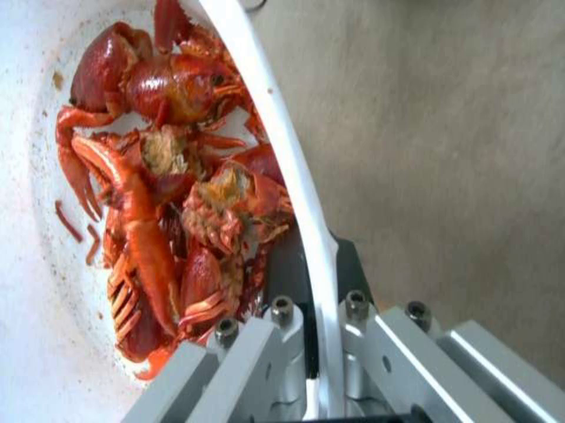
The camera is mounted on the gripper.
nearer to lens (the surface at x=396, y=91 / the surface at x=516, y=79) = the surface at x=516, y=79
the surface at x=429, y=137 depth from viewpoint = 83.9 centimetres
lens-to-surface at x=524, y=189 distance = 73.7 centimetres
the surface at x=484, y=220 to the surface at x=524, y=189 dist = 10.5 centimetres
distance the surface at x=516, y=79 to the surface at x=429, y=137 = 21.9 centimetres
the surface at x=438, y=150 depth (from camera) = 83.1 centimetres
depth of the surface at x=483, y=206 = 79.0 centimetres
